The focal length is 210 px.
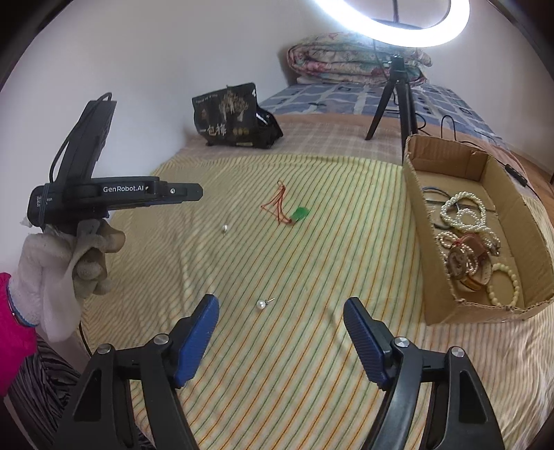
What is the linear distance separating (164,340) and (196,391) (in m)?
0.144

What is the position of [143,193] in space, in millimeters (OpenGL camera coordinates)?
(-108, 38, -143)

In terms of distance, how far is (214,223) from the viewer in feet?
0.993

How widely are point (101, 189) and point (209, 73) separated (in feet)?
2.334

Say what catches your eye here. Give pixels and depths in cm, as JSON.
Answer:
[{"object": "striped yellow bed cover", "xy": [311, 363], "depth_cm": 16.1}, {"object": "brown cardboard box", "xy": [446, 311], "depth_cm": 11.8}]

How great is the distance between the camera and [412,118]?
0.991 feet

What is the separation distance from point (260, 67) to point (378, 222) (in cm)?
96.2

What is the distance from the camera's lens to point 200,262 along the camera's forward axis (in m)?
0.262

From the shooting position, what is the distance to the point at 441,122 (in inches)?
16.94

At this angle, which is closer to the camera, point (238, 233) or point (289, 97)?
point (238, 233)

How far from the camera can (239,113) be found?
15.40 inches

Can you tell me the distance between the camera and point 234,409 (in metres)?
0.144

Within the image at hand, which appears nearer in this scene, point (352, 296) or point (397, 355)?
point (397, 355)

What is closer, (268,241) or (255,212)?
(268,241)

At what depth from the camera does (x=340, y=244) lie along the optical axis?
9.10 inches

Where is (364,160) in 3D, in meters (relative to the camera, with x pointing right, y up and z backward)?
(0.142, 0.133, -0.317)

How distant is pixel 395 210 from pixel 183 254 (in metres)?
0.290

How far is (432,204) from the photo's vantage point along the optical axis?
230mm
